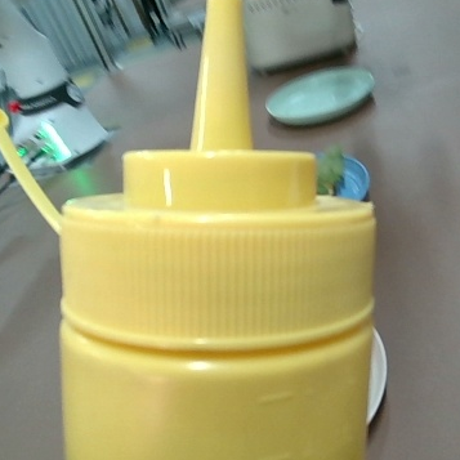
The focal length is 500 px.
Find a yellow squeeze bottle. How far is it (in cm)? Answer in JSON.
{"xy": [218, 303], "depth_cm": 7.7}
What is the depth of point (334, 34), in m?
1.081
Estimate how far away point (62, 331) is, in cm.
9.2
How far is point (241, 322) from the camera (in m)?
0.077
